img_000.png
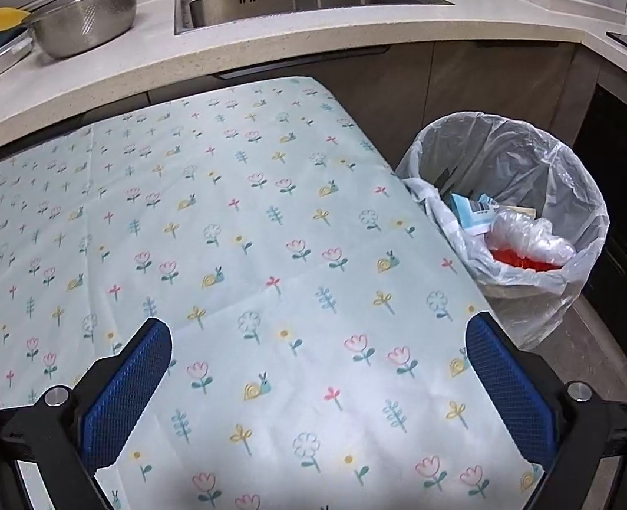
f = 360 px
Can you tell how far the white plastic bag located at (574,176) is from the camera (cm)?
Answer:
36.3
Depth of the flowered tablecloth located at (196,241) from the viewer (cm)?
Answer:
30.4
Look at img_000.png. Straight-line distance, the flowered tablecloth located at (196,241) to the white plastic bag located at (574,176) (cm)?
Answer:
44.0
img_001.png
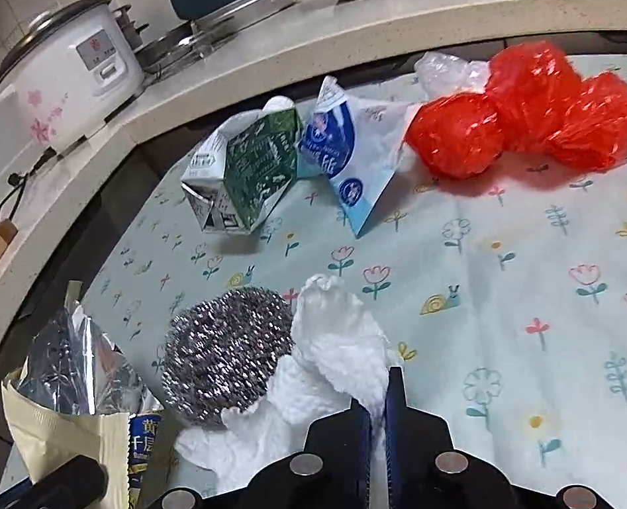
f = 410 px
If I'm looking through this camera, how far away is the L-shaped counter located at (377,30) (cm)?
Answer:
37.3
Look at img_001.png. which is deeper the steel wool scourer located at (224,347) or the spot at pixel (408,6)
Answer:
spot at pixel (408,6)
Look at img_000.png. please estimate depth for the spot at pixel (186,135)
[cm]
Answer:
40.9
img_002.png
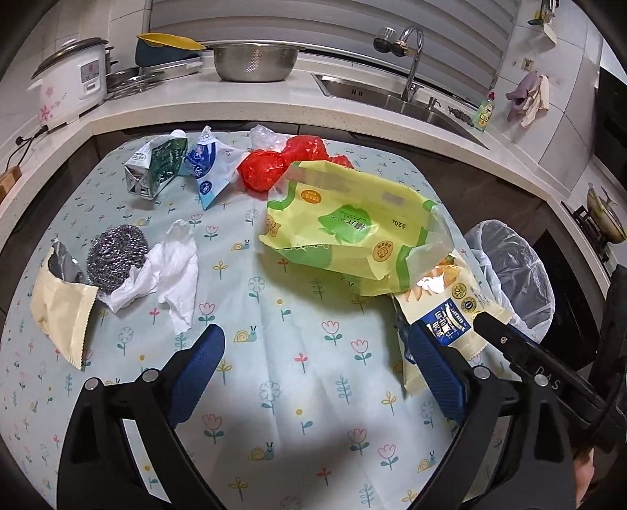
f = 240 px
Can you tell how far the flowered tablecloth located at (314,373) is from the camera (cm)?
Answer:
17.4
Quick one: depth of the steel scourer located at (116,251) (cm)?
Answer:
16.9
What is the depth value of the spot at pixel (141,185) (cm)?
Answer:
22.6
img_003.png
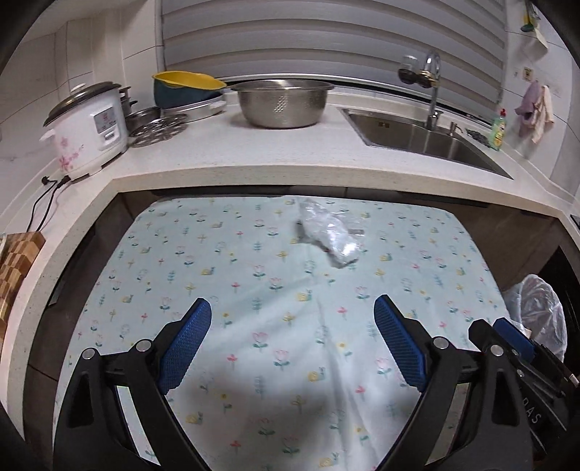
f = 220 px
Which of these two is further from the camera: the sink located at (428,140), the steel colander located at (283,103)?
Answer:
sink
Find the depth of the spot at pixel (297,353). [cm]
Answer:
21.0
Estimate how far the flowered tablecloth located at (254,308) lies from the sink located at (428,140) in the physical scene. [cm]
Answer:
89.9
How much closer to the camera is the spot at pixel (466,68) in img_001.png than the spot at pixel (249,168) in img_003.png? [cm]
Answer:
9.6
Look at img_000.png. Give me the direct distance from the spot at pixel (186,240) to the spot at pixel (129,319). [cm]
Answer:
8.8
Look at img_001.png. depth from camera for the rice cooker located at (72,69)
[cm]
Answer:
52.4
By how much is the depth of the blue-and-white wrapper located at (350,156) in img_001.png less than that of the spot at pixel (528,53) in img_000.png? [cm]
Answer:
38.2
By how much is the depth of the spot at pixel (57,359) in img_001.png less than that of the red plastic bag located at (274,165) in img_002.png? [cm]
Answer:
10.0
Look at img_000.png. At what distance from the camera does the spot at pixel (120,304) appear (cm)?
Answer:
26.6
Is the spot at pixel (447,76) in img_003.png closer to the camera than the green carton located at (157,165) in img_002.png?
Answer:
No.
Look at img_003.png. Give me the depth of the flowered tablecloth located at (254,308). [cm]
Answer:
25.0
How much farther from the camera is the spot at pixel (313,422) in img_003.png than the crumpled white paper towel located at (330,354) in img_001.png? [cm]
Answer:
2.1
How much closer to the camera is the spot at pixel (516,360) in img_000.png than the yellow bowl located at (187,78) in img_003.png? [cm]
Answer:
56.0
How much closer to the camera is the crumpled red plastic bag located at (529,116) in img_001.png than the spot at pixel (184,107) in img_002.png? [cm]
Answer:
16.9
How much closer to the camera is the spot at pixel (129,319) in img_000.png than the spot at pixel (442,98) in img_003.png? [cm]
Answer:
46.4
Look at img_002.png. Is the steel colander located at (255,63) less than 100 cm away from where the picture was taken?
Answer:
Yes.
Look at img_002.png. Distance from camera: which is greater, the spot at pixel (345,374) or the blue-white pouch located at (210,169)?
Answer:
blue-white pouch located at (210,169)
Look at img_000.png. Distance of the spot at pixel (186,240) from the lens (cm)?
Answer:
30.5
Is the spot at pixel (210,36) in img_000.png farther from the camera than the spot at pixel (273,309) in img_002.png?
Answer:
Yes.
